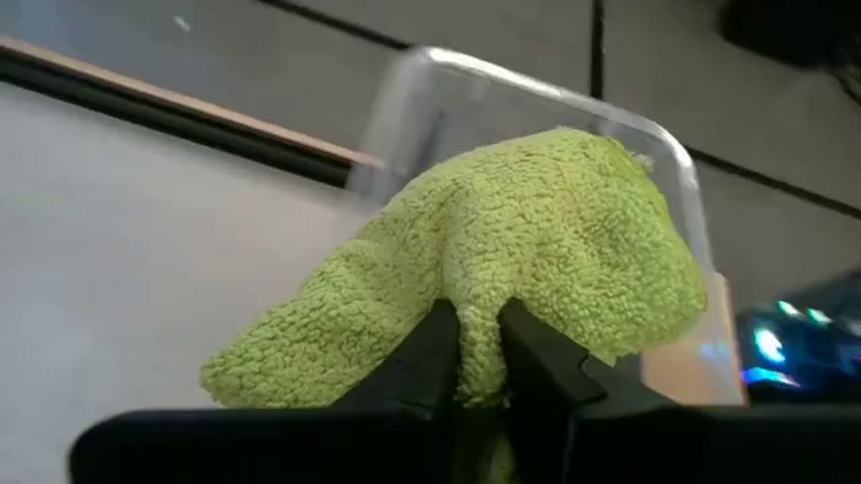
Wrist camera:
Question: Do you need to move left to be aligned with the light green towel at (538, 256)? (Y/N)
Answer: N

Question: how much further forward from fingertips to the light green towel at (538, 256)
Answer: Approx. 0.7 centimeters

